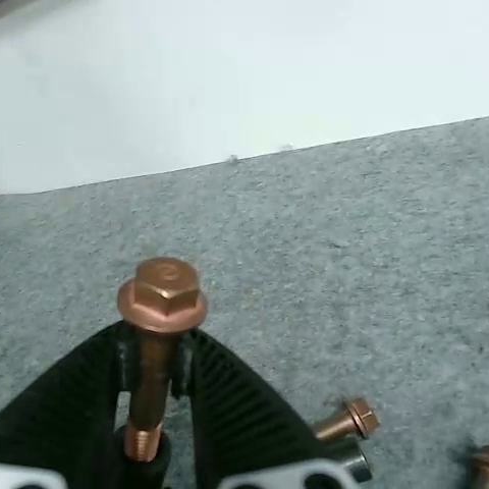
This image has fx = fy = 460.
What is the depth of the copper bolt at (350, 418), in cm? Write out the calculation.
Physical size ≈ 2.3 cm
Endpoints: (323, 421), (376, 417)
Size in pixels = √((376 − 323)² + (421 − 417)²) = 53 px
Depth = focal length × physical size ÷ size in pixels = 460 × 2.3 ÷ 53 = 20.0 cm
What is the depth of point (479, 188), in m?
0.316
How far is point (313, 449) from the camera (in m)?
0.083
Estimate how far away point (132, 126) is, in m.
0.540
